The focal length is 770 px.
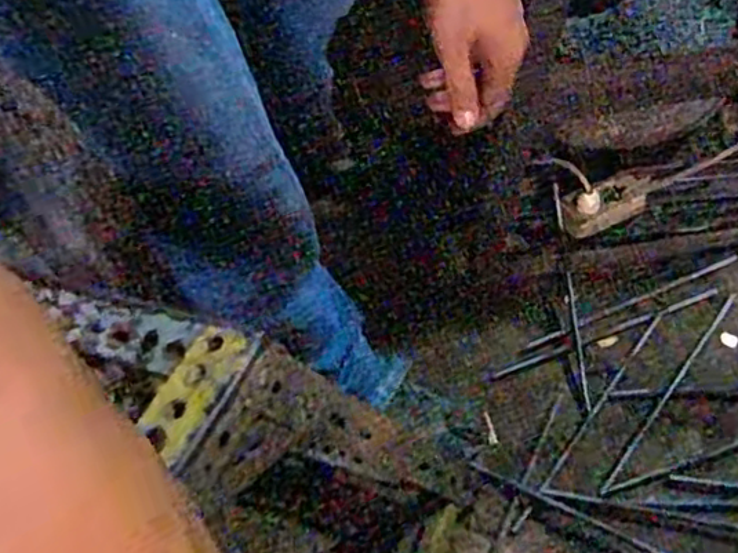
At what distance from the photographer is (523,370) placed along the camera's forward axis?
37.29 inches

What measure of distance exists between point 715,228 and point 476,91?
62.0 cm

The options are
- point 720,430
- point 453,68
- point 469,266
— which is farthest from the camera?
point 469,266

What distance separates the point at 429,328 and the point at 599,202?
27.8 centimetres

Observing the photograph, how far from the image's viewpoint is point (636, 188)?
0.992m

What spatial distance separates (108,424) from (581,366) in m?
0.733

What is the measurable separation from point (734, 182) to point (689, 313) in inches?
8.09

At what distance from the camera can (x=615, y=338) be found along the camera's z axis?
944 millimetres

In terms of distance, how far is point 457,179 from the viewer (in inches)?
38.69

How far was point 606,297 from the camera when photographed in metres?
0.962

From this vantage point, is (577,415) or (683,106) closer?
(577,415)

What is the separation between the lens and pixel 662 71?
103.5cm

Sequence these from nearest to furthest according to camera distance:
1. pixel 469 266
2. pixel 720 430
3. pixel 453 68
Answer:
pixel 453 68
pixel 720 430
pixel 469 266

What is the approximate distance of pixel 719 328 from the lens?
908 mm

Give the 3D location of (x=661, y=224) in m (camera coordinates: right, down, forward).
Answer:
(0.387, -0.066, 0.970)

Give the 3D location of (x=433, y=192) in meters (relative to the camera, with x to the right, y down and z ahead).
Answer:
(0.085, -0.107, 0.979)

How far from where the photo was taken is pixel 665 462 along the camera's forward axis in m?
0.874

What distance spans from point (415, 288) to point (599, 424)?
0.272 m

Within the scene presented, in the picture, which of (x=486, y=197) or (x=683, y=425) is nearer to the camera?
(x=683, y=425)

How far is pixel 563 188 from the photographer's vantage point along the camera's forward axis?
0.994 m

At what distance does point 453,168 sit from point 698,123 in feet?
1.203

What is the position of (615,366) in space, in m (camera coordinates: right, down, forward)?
(0.305, 0.112, 0.934)
